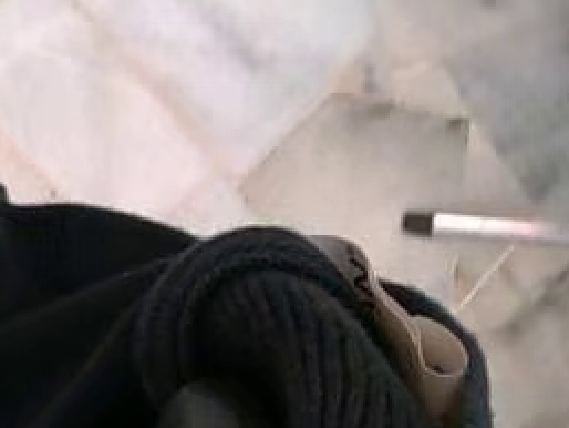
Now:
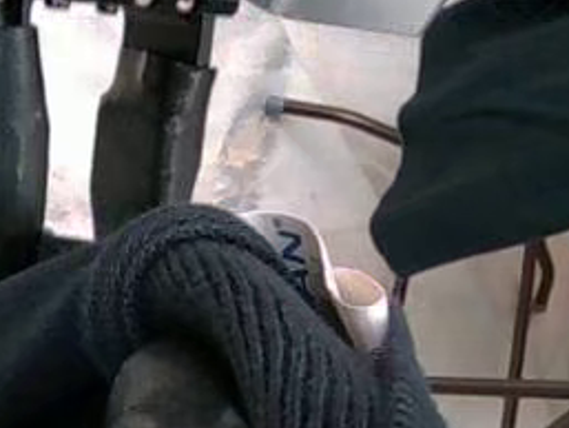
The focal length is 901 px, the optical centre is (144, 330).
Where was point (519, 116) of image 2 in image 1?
out of view
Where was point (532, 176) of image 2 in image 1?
out of view
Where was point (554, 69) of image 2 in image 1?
out of view
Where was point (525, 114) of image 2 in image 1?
out of view
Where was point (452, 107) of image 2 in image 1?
out of view
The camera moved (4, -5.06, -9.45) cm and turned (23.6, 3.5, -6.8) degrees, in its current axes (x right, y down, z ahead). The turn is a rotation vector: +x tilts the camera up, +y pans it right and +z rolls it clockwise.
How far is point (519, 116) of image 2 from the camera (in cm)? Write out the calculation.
Same point in image 1: out of view, so can't triangulate
Estimated depth ≈ 50.0 cm
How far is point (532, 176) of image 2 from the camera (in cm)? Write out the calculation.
Same point in image 1: out of view, so can't triangulate
Estimated depth ≈ 49.6 cm
